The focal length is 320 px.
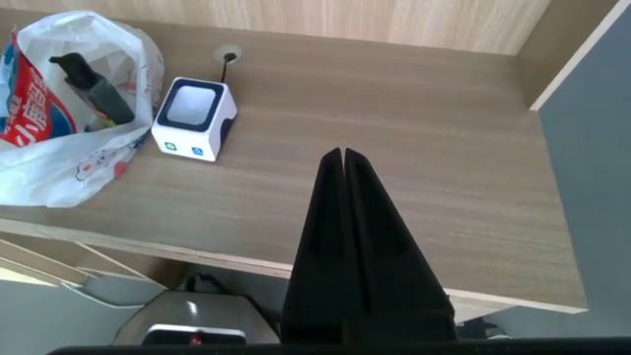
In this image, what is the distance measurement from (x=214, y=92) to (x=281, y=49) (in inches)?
7.98

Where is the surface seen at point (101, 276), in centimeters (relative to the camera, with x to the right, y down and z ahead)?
(-73.4, 34.8, 110.5)

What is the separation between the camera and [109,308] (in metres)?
1.049

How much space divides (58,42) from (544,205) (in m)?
0.853

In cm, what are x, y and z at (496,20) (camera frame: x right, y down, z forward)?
(33.3, -28.4, 58.0)

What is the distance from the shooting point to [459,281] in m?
0.437

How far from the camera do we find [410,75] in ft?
2.031

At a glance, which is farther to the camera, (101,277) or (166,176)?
(101,277)

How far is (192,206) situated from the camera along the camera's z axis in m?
0.474

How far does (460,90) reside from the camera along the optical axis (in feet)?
1.978

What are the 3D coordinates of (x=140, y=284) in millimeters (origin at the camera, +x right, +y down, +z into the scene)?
(-590, 370, 1093)

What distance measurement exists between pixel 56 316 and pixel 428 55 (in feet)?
4.381

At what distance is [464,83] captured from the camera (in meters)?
0.611

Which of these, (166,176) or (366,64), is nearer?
(166,176)

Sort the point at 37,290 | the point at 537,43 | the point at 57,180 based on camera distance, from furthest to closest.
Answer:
the point at 37,290
the point at 537,43
the point at 57,180

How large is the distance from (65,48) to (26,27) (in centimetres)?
5.7

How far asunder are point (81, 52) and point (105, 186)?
290 mm

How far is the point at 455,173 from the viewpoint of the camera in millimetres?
518

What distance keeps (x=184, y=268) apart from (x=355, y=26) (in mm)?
951

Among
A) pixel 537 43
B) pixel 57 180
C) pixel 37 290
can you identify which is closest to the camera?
pixel 57 180

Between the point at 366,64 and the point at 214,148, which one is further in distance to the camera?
the point at 366,64

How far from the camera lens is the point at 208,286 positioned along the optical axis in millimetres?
1075

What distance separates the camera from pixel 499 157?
53.7 centimetres
